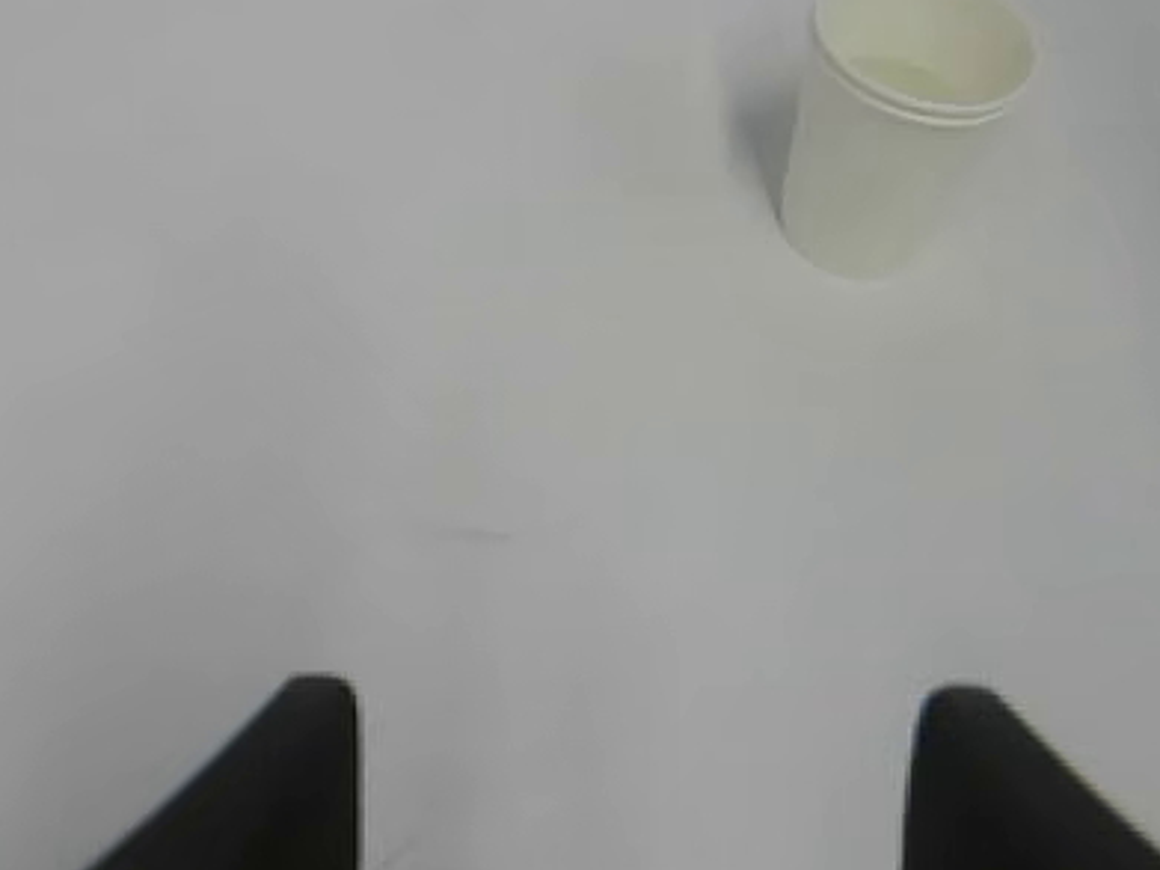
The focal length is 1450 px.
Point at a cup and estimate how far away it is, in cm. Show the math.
Position in the image: (924, 54)
Endpoints: (807, 67), (965, 166)
Span in the image = √((965 − 807)² + (166 − 67)²) = 186 px
Physical span ≈ 5.6 cm
Distance from the camera = focal length × physical span ÷ span in the image = 1450 × 5.6 ÷ 186 = 43.7 cm
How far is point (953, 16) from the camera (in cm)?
45.6
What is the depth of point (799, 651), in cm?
37.8
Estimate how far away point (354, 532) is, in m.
0.382
